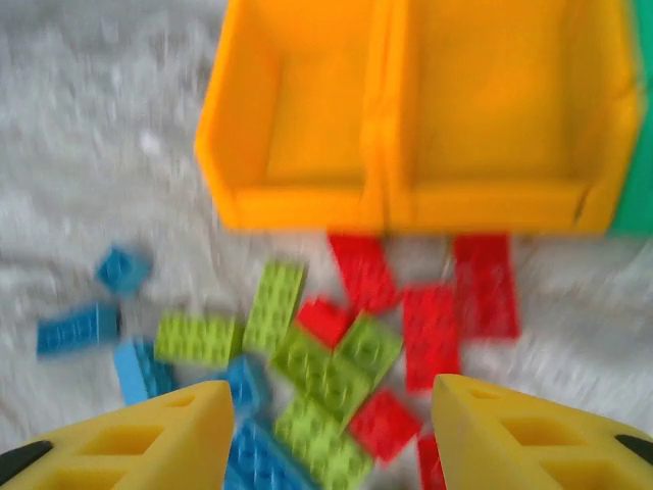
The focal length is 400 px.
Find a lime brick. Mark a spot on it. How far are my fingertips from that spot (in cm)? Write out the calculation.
Where the fingertips would meet: at (332, 396), depth ~ 9.3 cm
Lime brick: at (207, 341), depth ~ 28.1 cm
Ahead = object depth - fingertip depth = 28.1 - 9.3 = 18.8 cm
Right of the fingertips ~ -8.6 cm
Down from the fingertips ~ 3.2 cm
Distance = sqrt(ahead**2 + right**2 + down**2) = sqrt(18.8**2 + (-8.6)**2 + 3.2**2) = 20.9 cm
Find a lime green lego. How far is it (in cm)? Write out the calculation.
Pixel: (280, 286)
Edges: (259, 351), (287, 262)
Apparent size = sqrt((287 - 259)**2 + (351 - 262)**2) = 93 px
Real size ~ 6.5 cm
Depth = focal length * real size / apparent size = 400 * 6.5 / 93 = 28.0 cm
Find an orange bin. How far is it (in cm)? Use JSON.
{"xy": [332, 82], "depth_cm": 33.1}
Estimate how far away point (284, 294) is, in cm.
28.2
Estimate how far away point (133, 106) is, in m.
0.40
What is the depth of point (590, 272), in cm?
23.8
